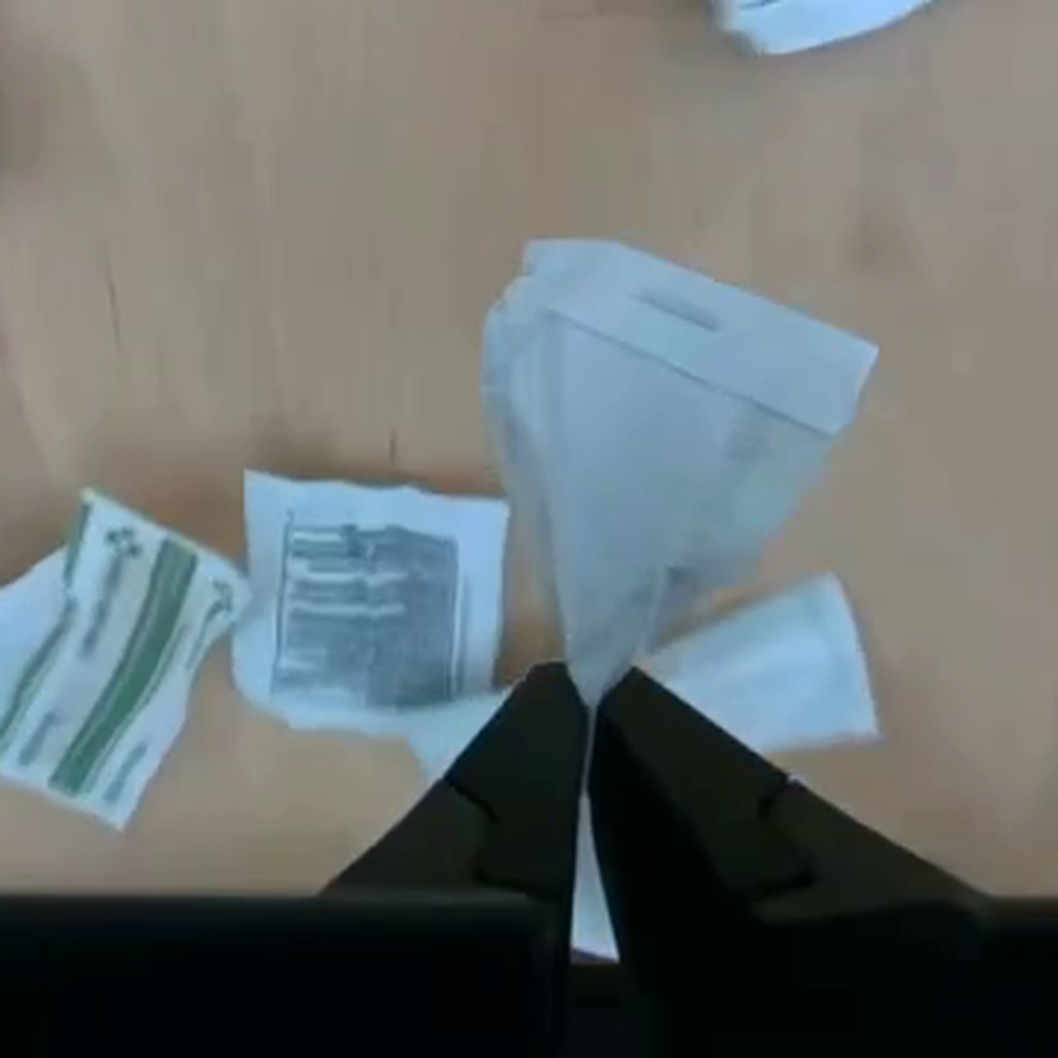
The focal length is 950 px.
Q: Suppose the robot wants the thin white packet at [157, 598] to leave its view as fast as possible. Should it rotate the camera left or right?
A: Right
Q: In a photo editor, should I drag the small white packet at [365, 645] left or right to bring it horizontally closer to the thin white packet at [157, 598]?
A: Left
